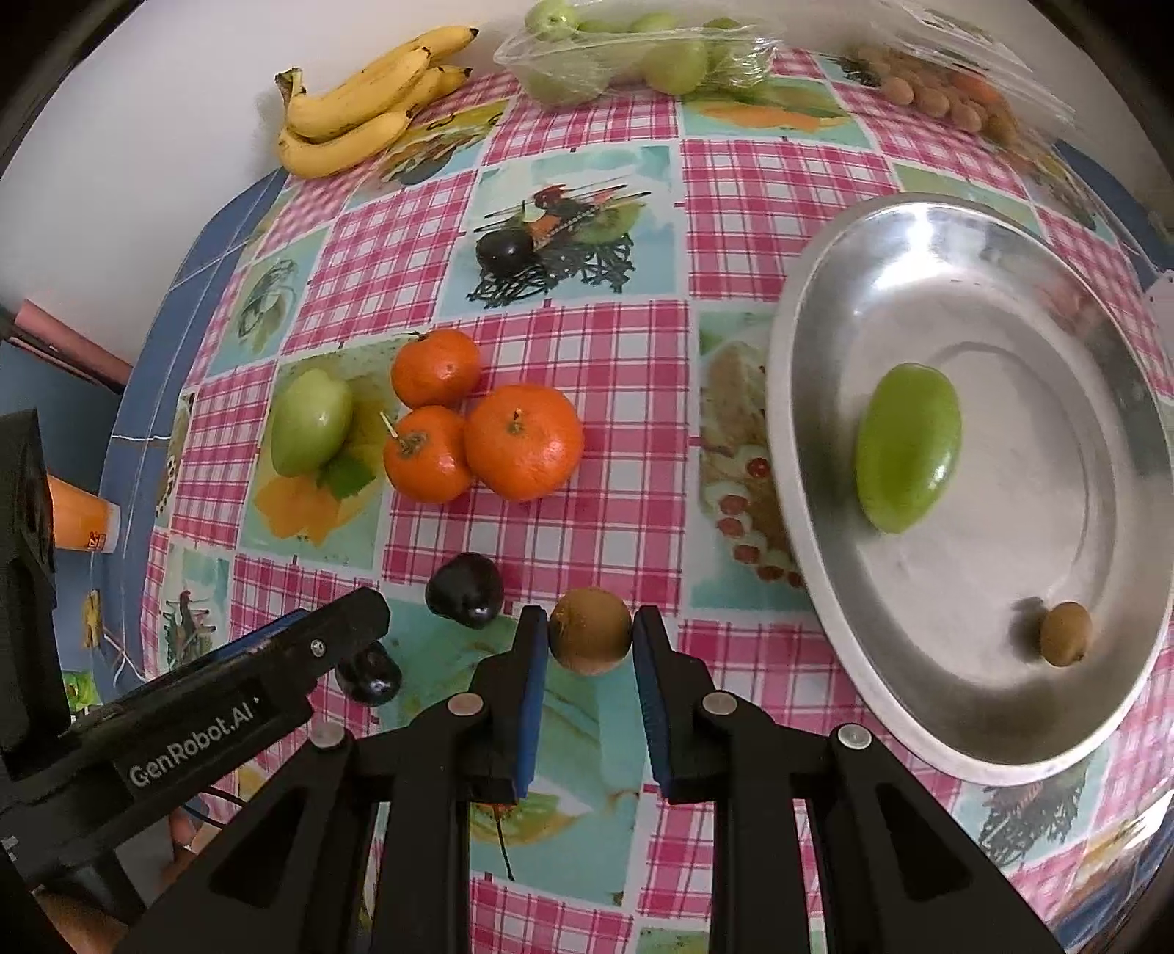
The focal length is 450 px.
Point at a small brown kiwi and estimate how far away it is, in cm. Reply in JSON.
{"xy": [591, 629], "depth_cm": 11.5}
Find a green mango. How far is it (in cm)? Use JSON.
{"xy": [908, 448], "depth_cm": 10.8}
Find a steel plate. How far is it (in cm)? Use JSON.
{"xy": [821, 587], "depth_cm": 10.4}
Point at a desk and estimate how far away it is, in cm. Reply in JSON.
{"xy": [734, 191], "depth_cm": 17.1}
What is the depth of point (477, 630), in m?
0.159
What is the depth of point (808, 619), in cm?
13.2
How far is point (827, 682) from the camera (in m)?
0.125
